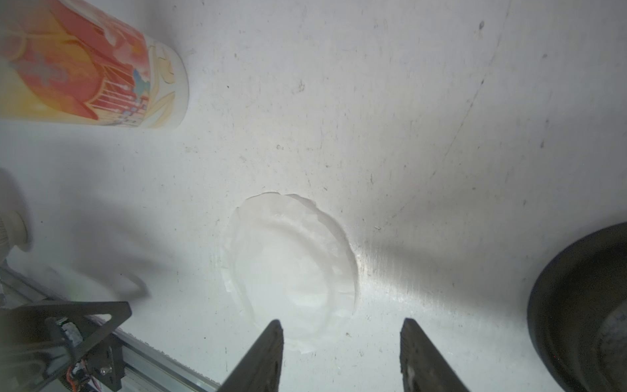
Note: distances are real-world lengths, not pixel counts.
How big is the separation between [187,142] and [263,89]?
82mm

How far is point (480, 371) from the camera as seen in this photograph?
11.7 cm

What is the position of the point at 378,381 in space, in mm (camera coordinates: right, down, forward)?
(43, 115, 144)

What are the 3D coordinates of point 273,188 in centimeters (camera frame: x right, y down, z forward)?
(-2.8, -0.5, 15.9)

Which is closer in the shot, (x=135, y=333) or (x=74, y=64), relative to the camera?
(x=74, y=64)

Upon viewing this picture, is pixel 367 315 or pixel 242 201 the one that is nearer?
pixel 367 315

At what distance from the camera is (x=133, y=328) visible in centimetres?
26.5

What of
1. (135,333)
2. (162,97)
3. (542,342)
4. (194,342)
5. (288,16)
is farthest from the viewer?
(135,333)

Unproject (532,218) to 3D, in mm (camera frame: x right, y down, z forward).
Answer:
(104, 10, 101)

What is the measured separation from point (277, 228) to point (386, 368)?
11.2cm

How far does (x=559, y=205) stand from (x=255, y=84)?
0.18m

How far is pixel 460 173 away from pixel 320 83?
91 millimetres

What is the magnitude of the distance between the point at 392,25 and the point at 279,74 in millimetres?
70

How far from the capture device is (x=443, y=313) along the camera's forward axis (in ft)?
0.40

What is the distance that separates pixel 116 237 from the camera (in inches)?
9.88

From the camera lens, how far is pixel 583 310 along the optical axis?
9.3cm

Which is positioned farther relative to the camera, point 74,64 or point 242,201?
point 242,201

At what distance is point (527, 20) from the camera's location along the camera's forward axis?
94 mm

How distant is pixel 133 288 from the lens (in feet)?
0.83

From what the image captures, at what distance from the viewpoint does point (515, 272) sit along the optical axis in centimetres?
10.6

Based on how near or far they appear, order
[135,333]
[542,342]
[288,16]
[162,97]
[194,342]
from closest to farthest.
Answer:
[542,342] → [288,16] → [162,97] → [194,342] → [135,333]

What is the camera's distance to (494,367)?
0.11 metres

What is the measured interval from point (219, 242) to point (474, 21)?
20.7cm
